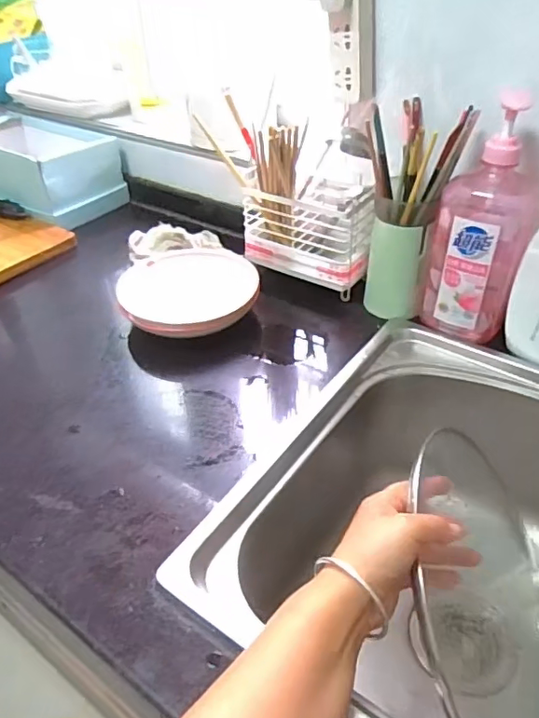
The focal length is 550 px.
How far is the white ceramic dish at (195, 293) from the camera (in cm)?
67.2
